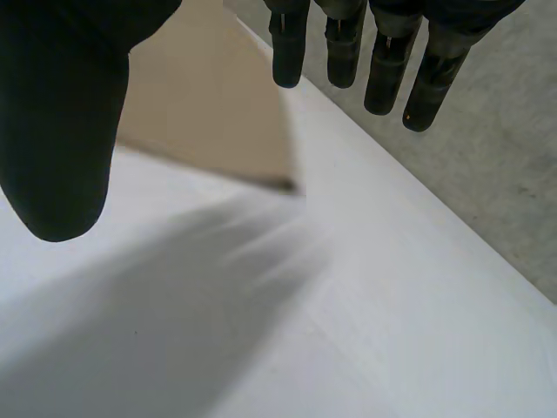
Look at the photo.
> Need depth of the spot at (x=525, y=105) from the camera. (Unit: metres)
0.576
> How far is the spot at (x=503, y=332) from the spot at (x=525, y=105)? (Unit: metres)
0.375
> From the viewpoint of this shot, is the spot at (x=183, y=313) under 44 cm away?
Yes
